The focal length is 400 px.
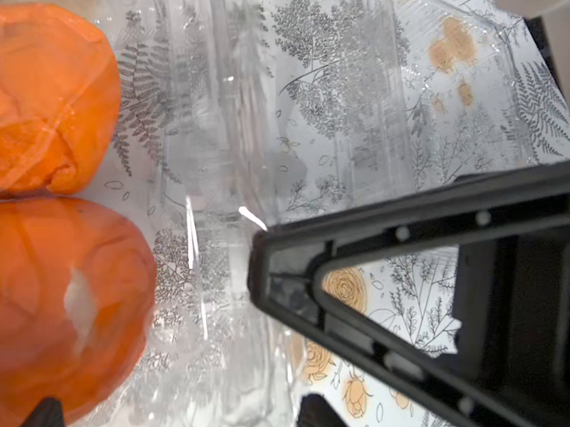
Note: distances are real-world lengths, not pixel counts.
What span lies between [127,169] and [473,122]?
32.1 centimetres

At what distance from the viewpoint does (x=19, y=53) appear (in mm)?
111

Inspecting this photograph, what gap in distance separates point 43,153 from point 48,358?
0.058 m

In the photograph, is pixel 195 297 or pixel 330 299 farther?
pixel 195 297

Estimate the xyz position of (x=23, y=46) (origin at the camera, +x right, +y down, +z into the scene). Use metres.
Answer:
(-0.083, -0.051, 0.111)

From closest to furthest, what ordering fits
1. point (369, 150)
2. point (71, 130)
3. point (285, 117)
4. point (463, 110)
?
point (71, 130) → point (285, 117) → point (369, 150) → point (463, 110)

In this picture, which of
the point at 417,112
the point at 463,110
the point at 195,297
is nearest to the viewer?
the point at 195,297

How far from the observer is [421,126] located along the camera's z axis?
1.180ft

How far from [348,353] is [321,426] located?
0.015 m

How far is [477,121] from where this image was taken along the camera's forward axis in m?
0.412

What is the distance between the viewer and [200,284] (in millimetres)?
214

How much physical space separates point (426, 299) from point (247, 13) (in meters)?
0.220

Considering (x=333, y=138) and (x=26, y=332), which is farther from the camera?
(x=333, y=138)

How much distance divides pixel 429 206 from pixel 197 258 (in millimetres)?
145

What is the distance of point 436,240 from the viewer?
0.096m

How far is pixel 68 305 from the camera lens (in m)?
0.101

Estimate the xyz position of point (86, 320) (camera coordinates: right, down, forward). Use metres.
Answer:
(-0.054, 0.028, 0.104)

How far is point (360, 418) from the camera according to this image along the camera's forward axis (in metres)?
0.264

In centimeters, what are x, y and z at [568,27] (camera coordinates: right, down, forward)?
(7.2, -4.7, 12.8)

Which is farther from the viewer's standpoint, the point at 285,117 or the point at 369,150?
the point at 369,150

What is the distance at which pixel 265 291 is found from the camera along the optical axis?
0.092 metres

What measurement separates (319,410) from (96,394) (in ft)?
0.204

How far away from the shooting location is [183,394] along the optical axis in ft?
0.649
